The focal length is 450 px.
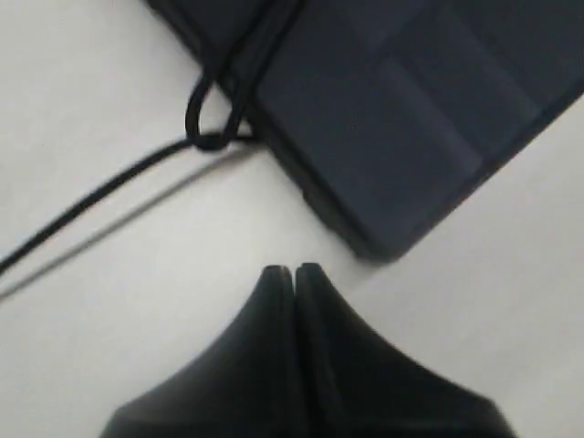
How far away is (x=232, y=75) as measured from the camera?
0.830 feet

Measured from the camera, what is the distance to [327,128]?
0.24m

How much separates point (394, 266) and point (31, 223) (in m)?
0.24

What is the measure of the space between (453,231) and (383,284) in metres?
0.06

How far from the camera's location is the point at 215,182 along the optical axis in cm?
30.4

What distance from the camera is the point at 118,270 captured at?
297mm

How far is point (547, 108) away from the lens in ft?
0.79

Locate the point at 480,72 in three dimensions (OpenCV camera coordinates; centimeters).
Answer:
(10.2, -6.7, 24.2)

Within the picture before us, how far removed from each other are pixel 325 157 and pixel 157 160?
0.309 feet

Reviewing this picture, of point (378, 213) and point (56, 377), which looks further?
point (56, 377)

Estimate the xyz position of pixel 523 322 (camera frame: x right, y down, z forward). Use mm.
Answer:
(149, 79, 289)

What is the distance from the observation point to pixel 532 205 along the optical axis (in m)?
0.30

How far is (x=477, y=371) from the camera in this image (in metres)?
0.28

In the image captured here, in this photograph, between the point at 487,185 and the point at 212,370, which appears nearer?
the point at 212,370

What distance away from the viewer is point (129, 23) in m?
0.32

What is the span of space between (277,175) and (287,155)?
5.4cm

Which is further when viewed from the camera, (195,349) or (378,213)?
(195,349)
